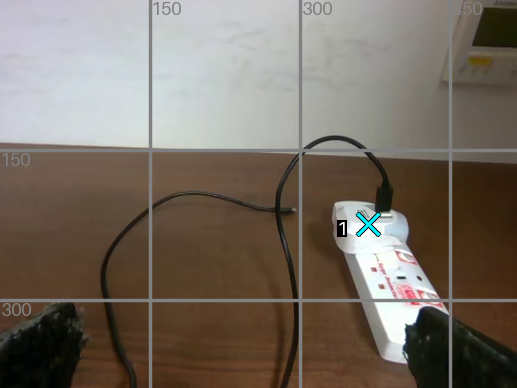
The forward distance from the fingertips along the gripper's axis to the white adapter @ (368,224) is 0.230 meters.
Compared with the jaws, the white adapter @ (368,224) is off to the right.
